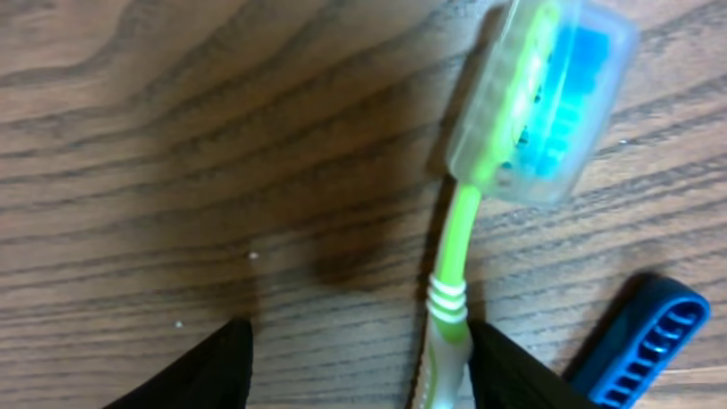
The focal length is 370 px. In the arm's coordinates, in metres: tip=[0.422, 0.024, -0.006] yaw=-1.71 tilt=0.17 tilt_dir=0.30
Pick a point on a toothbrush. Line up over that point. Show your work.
Toothbrush: pixel (520, 147)
Spot straight below the gripper: (363, 326)
Gap right in the image ≈ 0.030 m
Gap up in the image ≈ 0.050 m
Image right, in the arm's axes = (cos(yaw), sin(yaw)) = (cos(-1.71), sin(-1.71)) = (-0.139, -0.990)
Image up, in the arm's axes = (-sin(yaw), cos(yaw)) = (0.990, -0.139)
Move = gap right * image right + gap up * image up = 0.030 * (-0.139, -0.990) + 0.050 * (0.990, -0.139) = (0.045, -0.037) m
New position = tip + move = (0.422, 0.024) + (0.045, -0.037) = (0.467, -0.013) m
Length of the move = sqrt(0.045^2 + (-0.037)^2) = 0.058 m
Lined up to begin with (within 0.02 m)? 0.058 >= 0.02, so no
